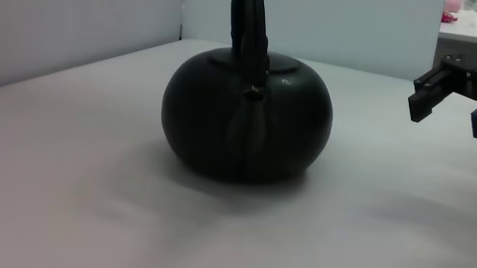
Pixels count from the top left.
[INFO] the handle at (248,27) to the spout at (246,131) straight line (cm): 7.1
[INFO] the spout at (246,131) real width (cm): 2.4
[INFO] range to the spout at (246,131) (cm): 38.2
